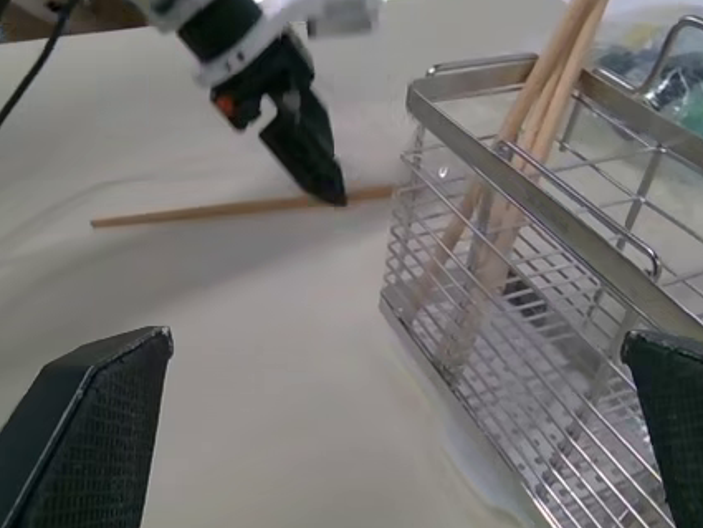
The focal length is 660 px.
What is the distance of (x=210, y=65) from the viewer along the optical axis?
1.200ft

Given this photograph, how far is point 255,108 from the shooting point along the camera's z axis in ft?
1.28

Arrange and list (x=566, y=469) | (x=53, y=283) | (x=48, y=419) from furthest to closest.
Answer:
(x=53, y=283) → (x=566, y=469) → (x=48, y=419)

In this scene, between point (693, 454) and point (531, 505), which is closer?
point (693, 454)

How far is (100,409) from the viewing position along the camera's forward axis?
0.230 feet

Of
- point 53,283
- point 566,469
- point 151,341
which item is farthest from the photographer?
point 53,283

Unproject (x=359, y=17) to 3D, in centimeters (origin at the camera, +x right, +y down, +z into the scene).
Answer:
(0.4, -14.5, 39.5)

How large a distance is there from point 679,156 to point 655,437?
0.22 m

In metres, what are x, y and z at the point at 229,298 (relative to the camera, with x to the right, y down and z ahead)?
(-0.071, 0.020, 0.372)

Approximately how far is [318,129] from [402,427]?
0.633 ft

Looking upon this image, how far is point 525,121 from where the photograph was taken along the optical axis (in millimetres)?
306

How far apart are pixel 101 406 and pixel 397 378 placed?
0.28 m

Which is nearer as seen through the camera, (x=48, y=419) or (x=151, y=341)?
(x=48, y=419)

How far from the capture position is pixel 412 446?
303 mm

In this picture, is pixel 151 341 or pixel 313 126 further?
pixel 313 126

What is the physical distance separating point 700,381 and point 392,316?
0.28 metres

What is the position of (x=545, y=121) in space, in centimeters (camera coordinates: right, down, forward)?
(8.8, -6.4, 31.0)

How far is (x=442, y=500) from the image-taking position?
282mm

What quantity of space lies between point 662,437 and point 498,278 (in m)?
0.18

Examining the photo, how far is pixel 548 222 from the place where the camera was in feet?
0.72

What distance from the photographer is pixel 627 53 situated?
588 mm

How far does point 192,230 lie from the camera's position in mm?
418
